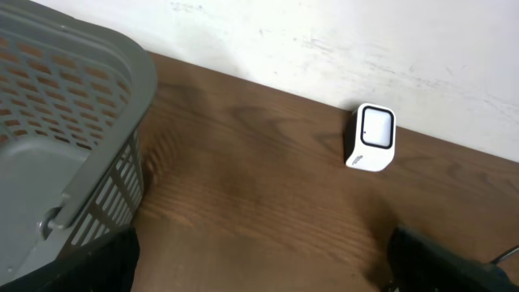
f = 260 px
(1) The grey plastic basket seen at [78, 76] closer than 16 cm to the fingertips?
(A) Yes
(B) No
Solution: (B) No
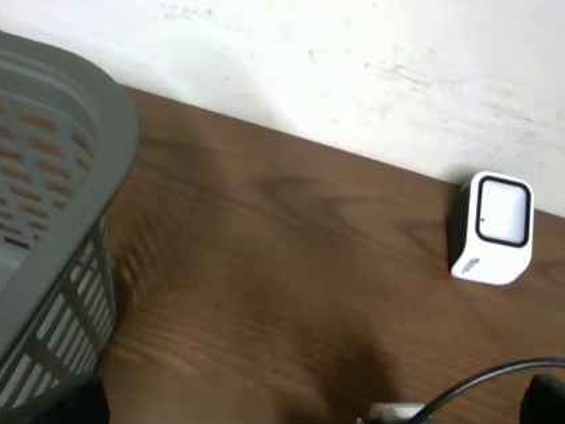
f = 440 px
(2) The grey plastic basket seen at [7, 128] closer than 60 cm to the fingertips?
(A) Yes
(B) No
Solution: (A) Yes
